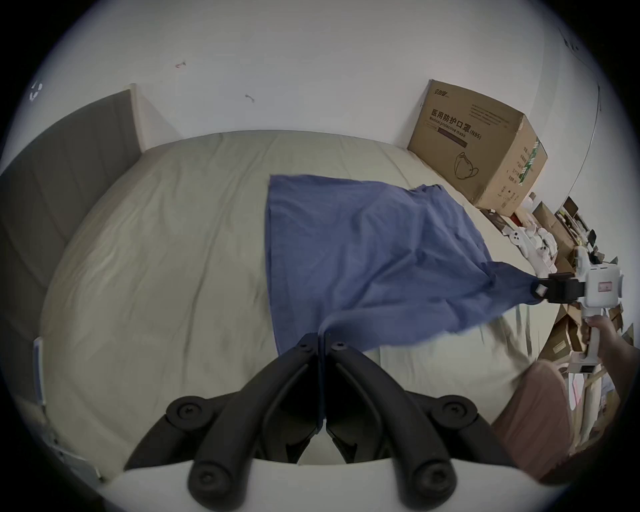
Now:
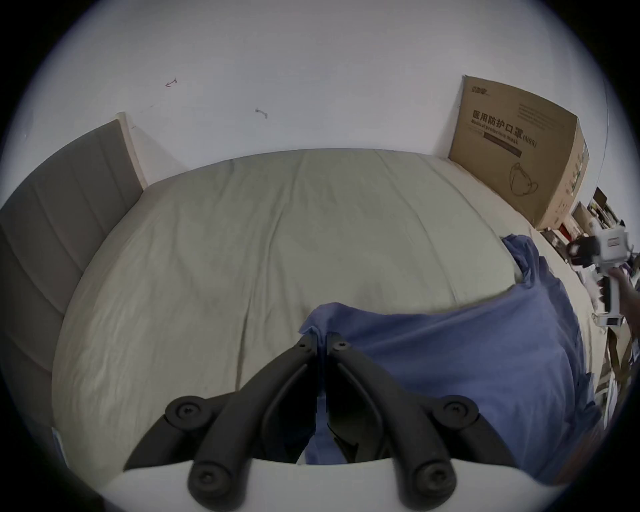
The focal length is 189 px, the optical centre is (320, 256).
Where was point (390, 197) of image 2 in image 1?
[334, 164]
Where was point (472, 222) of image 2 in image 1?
[398, 185]
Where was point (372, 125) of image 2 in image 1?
[338, 115]
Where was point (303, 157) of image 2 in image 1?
[278, 135]
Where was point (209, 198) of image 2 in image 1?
[204, 157]
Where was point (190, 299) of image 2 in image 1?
[191, 204]
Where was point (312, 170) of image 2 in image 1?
[282, 144]
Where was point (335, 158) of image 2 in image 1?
[302, 138]
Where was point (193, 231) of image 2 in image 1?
[193, 174]
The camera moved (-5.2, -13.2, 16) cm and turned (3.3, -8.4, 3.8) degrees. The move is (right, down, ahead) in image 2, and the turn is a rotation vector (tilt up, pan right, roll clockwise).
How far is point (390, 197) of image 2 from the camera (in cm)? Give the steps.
Match in image 1: (334, 164)
Lens distortion: too large to triangulate
Depth by eye ≈ 39.7 cm
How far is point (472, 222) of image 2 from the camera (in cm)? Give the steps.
Match in image 1: (398, 185)
Lens distortion: too large to triangulate
Depth by eye ≈ 35.0 cm
